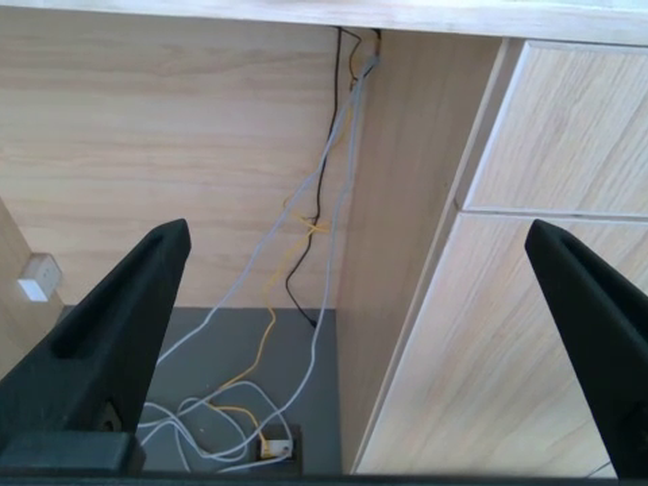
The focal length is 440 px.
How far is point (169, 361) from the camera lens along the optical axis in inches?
43.98

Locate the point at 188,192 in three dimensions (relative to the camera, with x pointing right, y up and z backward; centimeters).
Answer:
(-27.6, 10.1, -94.8)

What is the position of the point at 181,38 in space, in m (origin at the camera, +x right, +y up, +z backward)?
(-0.224, 0.322, -0.740)

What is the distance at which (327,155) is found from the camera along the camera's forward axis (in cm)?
87.8

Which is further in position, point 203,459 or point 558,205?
point 203,459

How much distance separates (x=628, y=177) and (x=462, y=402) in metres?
0.347

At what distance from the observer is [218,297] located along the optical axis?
3.891 feet

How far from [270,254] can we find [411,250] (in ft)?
2.126

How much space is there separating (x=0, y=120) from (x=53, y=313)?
1.677ft

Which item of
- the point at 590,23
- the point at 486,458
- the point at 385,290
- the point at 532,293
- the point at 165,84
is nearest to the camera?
the point at 590,23

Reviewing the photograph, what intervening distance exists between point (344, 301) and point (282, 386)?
263 mm

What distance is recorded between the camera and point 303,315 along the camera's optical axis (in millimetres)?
1197

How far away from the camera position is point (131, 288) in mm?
99

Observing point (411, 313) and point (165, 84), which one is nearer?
point (411, 313)

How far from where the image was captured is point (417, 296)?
42.0cm

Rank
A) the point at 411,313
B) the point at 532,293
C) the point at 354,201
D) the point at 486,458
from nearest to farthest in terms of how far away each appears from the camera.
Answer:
the point at 532,293
the point at 411,313
the point at 486,458
the point at 354,201

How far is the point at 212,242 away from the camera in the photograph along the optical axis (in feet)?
3.436

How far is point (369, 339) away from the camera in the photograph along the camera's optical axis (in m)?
0.692

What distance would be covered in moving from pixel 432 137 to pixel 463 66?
0.251 feet

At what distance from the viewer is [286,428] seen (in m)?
1.018

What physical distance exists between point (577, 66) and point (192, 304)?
1107 mm

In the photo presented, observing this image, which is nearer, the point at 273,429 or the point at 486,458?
the point at 486,458

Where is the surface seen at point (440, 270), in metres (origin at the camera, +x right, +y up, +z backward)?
(0.093, -0.023, -0.365)
